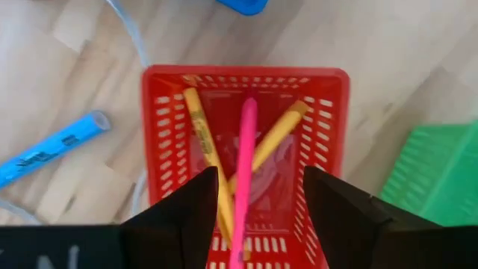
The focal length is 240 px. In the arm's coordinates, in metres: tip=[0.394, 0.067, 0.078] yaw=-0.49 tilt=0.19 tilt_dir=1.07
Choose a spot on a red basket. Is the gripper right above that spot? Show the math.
Red basket: pixel (222, 113)
Spot straight below the gripper: (255, 148)
Gap right in the picture ≈ -0.024 m
Gap up in the picture ≈ 0.024 m
Picture right, in the arm's axes = (cos(yaw), sin(yaw)) = (cos(-0.49), sin(-0.49)) = (0.882, -0.471)
Picture up, in the arm's axes = (-sin(yaw), cos(yaw)) = (0.471, 0.882)
Move = gap right × picture right + gap up × picture up = -0.024 × (0.882, -0.471) + 0.024 × (0.471, 0.882) = (-0.010, 0.032) m
Target = tip + move = (0.394, 0.067) + (-0.010, 0.032) = (0.384, 0.099) m
Length of the move = √((-0.010)² + 0.032²) = 0.034 m
Lined up (within 0.02 m)? 0.034 ≥ 0.02, so no
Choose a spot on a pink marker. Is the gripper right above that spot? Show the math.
Pink marker: pixel (245, 172)
Spot straight below the gripper: (255, 148)
Gap right in the picture ≈ -0.007 m
Gap up in the picture ≈ -0.015 m
Picture right, in the arm's axes = (cos(yaw), sin(yaw)) = (cos(-0.49), sin(-0.49)) = (0.882, -0.471)
Picture up, in the arm's axes = (-sin(yaw), cos(yaw)) = (0.471, 0.882)
Move = gap right × picture right + gap up × picture up = -0.007 × (0.882, -0.471) + (-0.015) × (0.471, 0.882) = (-0.013, -0.010) m
Target = tip + move = (0.394, 0.067) + (-0.013, -0.010) = (0.381, 0.057) m
Length of the move = √((-0.013)² + (-0.010)²) = 0.016 m
Lined up (within 0.02 m)? 0.016 < 0.02, so yes
